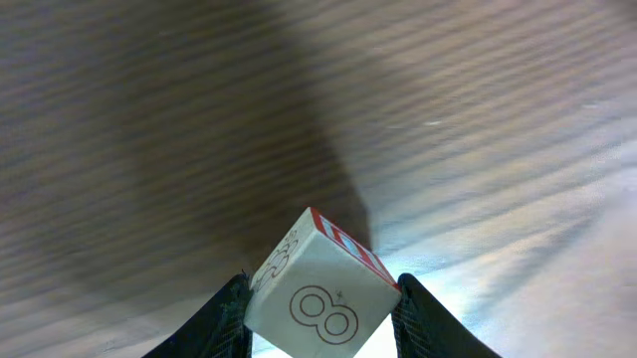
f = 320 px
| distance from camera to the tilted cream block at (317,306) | 8.3 centimetres. |
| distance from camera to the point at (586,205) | 12.2 centimetres. |
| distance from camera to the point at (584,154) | 11.9 centimetres. |
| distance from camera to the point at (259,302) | 8.3 centimetres. |
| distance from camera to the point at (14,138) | 9.6 centimetres. |
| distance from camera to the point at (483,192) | 11.6 centimetres. |
